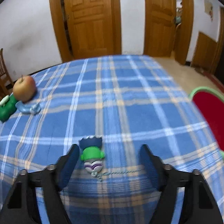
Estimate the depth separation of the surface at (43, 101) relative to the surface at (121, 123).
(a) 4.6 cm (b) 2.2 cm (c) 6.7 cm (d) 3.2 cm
a
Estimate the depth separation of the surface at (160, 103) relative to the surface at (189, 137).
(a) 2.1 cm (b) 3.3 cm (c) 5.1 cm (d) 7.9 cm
c
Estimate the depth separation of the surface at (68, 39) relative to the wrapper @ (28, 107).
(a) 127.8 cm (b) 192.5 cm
a
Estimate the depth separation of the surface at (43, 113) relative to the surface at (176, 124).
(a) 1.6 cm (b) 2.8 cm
b
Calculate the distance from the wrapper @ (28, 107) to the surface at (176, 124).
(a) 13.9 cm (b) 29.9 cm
b
